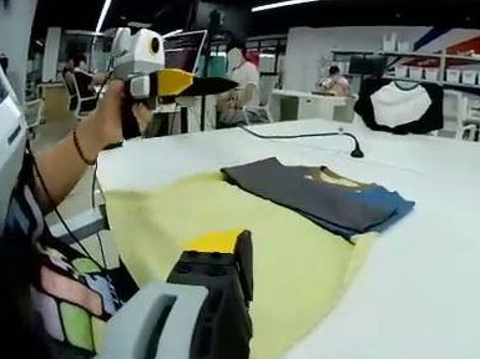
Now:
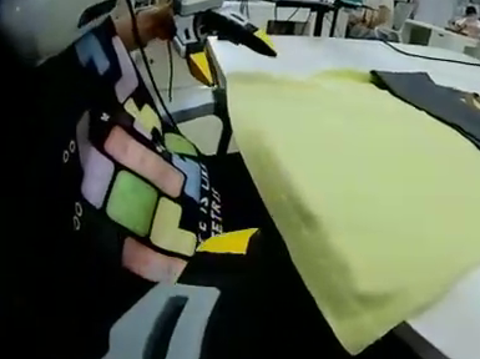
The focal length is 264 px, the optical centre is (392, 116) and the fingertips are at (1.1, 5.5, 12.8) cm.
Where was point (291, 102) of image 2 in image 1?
[156, 216]
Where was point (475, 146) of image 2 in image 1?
[314, 223]
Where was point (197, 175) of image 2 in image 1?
[108, 290]
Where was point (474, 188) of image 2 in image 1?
[308, 266]
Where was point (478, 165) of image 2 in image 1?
[314, 242]
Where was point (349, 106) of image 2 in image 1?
[202, 210]
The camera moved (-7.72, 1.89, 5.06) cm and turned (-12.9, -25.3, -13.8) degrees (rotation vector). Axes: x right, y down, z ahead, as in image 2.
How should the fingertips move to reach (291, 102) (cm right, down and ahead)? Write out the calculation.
Same point in image 1: (156, 216)
Lens distortion: too large to triangulate
Depth: about 30.6 cm
Right of the camera: about -12.4 cm
Down from the camera: about -1.7 cm
Offset = (right, down, depth) - fingertips = (-12.4, -1.7, 30.6) - (1.1, 5.5, 12.8) = (-13.5, -7.2, 17.8) cm
Is that point where the fingertips would close? no
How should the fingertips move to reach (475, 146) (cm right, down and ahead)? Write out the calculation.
Same point in image 1: (314, 223)
Lens distortion: too large to triangulate
Depth: about 31.4 cm
Right of the camera: about 10.3 cm
Down from the camera: about 3.7 cm
Offset = (right, down, depth) - fingertips = (10.3, 3.7, 31.4) - (1.1, 5.5, 12.8) = (9.2, -1.8, 18.6) cm
Is that point where the fingertips would close? no
